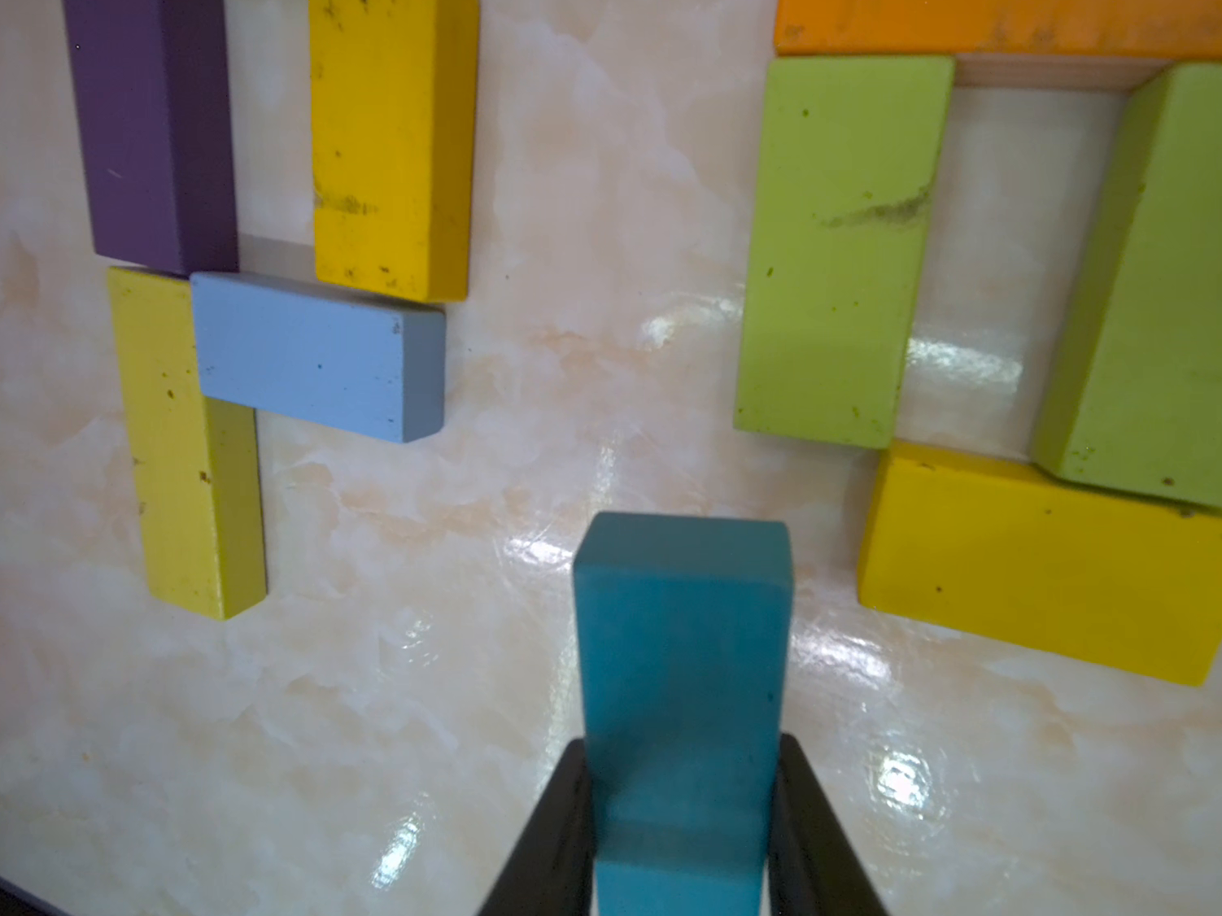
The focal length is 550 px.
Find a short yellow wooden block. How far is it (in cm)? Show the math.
Position in the image: (1056, 563)
Opposite edges: (1035, 648), (1075, 486)
Apparent size = √((1075 - 1035)² + (648 - 486)²) = 167 px
True size ≈ 3.0 cm
Distance from the camera = focal length × true size / apparent size = 550 × 3.0 / 167 = 9.9 cm
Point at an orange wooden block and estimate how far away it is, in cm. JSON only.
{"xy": [1073, 22], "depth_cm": 8.4}
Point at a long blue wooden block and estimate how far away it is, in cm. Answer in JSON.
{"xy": [683, 665], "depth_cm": 7.5}
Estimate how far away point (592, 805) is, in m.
0.086
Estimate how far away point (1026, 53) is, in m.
0.086
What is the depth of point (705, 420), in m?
0.126
